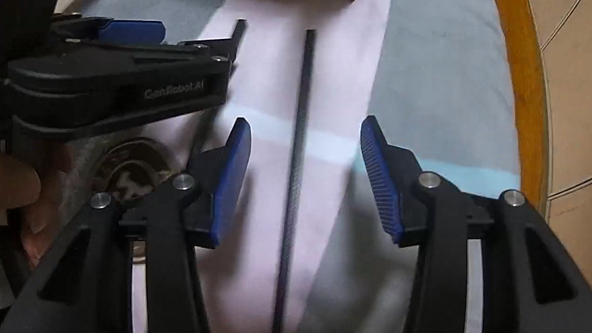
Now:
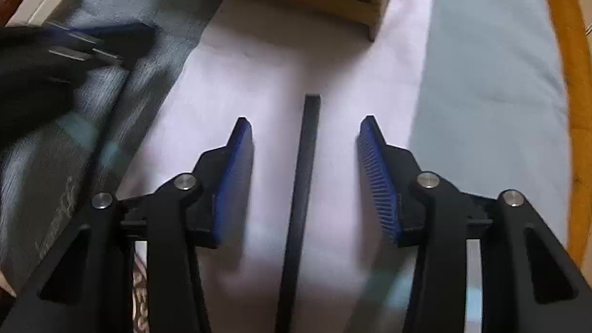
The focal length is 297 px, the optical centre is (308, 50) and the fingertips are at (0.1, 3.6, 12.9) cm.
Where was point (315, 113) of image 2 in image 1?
[312, 45]
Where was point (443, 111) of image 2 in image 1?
[402, 45]
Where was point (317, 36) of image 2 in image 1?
out of view
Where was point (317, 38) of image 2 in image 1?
out of view
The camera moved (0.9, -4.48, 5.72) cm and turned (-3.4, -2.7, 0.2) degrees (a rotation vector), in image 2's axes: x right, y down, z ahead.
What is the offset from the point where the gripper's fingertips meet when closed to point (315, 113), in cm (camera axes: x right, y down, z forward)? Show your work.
Match in image 1: (312, 45)
Lens distortion: small
Corrected for the turn = (312, 45) rotated by (3.4, 2.7, -0.2) degrees = (326, 27)
Disparity in y = 27 - 113 = -86 px
Pixels from centre = 27 - 50 = -23 px
Depth = (focal length * move down - pixels from centre * move ahead) / disparity = (297 * (-4.48) - (-23) * 5.72) / (-86) = (-1330.56 - (-131.56)) / (-86) = -1199 / (-86) = 13.9 cm
Right of the camera = (x - centre x) * depth / focal length = (315 - 308) * 13.9 / 297 = 0.3 cm
Down from the camera = (y - centre y) * depth / focal length = (113 - 50) * 13.9 / 297 = 2.9 cm
Offset = (right, down, depth) - fingertips = (0.3, 2.9, 13.9) - (0.1, 3.6, 12.9) = (0.2, -0.7, 1.0) cm
Between the fingers? maybe
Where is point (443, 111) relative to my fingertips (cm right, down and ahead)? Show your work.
Match in image 1: (402, 45)
Lens distortion: too large to triangulate
Depth by eye ~ 12.3 cm
Right of the camera ~ 6.1 cm
Down from the camera ~ 2.8 cm
Offset = (right, down, depth) - fingertips = (6.1, 2.8, 12.3) - (0.1, 3.6, 12.9) = (6.0, -0.8, -0.6) cm
Between the fingers? no
